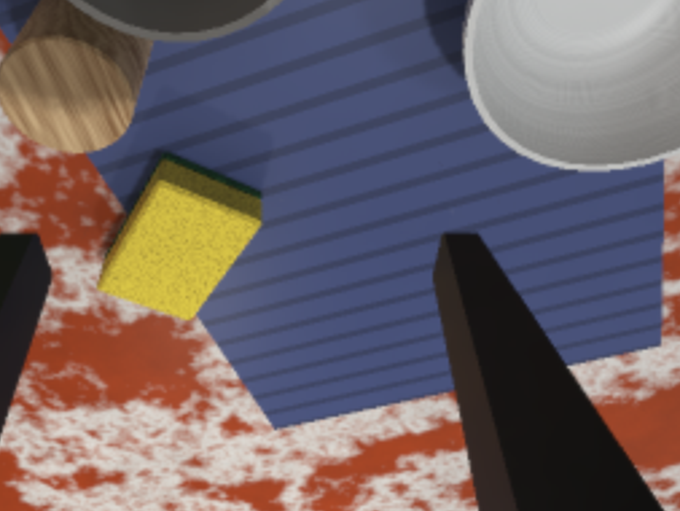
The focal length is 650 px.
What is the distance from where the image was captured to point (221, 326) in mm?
411

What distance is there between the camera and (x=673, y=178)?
0.359 meters

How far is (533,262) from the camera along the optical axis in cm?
39.3

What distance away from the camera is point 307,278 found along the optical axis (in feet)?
1.268

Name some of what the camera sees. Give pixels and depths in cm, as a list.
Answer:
- sponge [181, 238]: 32.0 cm
- cylinder [71, 79]: 21.5 cm

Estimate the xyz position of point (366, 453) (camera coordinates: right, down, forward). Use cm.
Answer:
(1.9, 15.3, 53.5)

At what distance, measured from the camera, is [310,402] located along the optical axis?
477 mm

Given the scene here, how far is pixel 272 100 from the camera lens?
0.981 feet

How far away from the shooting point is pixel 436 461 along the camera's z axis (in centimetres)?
55.2

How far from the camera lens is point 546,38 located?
0.285 m
